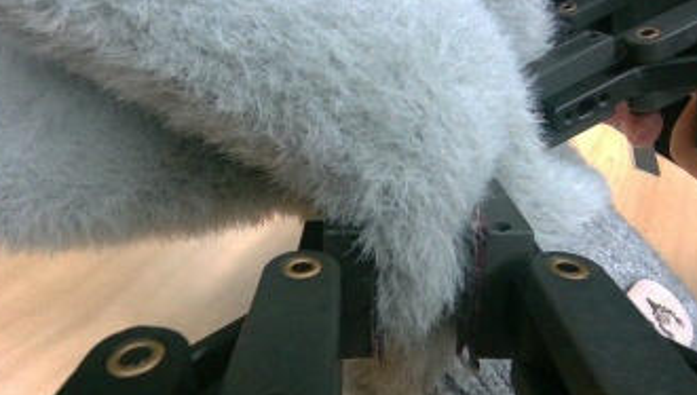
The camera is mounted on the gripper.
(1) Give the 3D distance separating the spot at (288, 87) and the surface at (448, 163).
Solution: 3.1 centimeters
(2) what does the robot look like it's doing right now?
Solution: gripping something soft and fluffy
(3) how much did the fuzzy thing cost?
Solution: i can't tell what it cost from a photo.
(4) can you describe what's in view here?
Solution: a black gripper is pinching a fluffy pale grey item that fills much of the view. another black mechanical piece is at the upper right, with what look like fingers next to it. below there's a light wood-look surface, plus a speckled grey material with a round pale patch on it at the right.
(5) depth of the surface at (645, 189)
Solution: 35.8 centimeters
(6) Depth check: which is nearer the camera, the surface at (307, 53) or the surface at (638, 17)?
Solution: the surface at (307, 53)
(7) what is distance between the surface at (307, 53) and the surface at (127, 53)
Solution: 3.0 centimeters
